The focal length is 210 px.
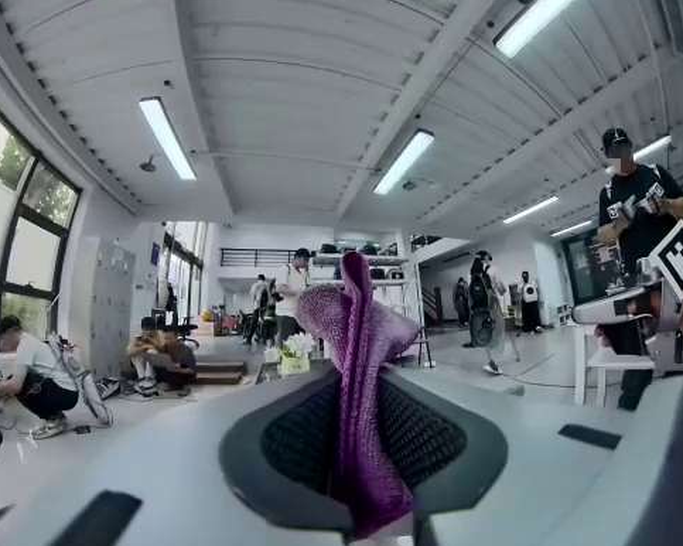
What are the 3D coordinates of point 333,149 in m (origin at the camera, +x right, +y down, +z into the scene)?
(-0.123, -1.549, 2.435)

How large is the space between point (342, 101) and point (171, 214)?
11.357ft

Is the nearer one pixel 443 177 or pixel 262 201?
pixel 443 177

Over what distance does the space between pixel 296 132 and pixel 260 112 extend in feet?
1.500

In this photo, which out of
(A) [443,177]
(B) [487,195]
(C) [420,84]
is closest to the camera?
(C) [420,84]

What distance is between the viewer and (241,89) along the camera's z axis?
1504mm

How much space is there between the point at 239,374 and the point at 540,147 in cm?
517.0

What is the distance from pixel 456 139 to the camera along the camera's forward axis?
2179 millimetres

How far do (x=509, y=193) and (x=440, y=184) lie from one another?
1596mm

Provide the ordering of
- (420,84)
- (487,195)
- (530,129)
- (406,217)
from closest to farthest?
(420,84) → (530,129) → (487,195) → (406,217)

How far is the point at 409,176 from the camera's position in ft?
9.918

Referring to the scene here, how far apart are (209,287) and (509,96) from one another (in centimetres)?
684.2

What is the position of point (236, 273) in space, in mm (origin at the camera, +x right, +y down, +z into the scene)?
(-2589, 34, 5047)

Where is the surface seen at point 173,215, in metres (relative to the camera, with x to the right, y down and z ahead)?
(-3.030, -0.985, 3.241)

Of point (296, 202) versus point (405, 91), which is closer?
point (405, 91)

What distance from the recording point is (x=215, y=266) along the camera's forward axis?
5235mm

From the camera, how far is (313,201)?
12.175 feet

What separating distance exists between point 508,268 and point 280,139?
5.865 metres

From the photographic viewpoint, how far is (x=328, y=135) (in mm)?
2194

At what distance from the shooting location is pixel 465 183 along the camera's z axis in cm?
315.0

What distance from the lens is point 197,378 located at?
8.006 ft

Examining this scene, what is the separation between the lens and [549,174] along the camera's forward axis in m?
2.560

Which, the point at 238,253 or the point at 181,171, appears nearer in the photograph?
the point at 181,171
